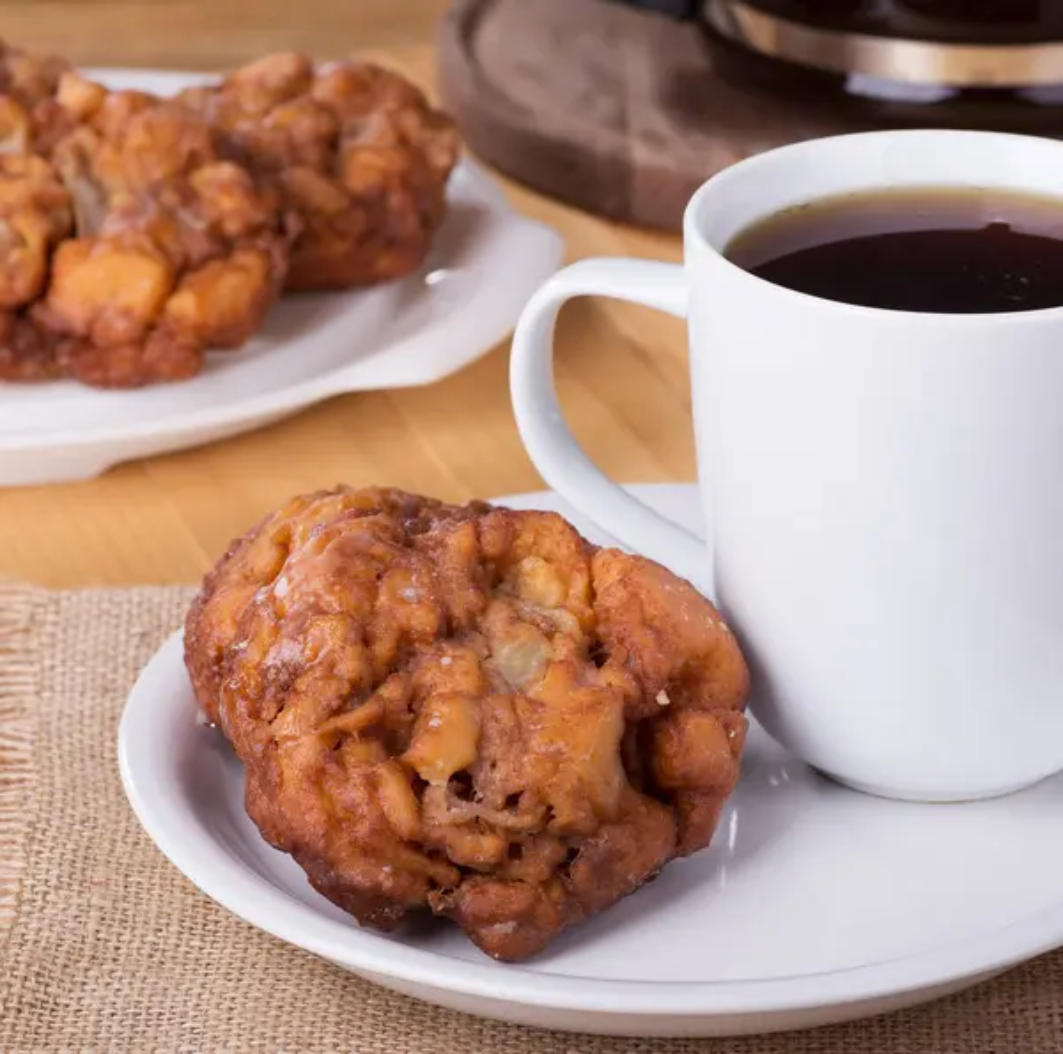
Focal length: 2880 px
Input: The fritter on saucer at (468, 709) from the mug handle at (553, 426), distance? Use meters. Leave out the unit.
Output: 0.089
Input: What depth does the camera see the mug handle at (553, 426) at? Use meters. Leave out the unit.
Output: 0.508
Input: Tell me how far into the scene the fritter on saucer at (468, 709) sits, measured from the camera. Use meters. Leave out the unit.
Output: 0.432
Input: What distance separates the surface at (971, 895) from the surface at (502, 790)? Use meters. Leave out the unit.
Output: 0.076
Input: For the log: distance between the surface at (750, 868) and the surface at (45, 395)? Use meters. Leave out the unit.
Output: 0.241
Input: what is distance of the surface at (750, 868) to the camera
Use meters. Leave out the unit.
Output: 0.455
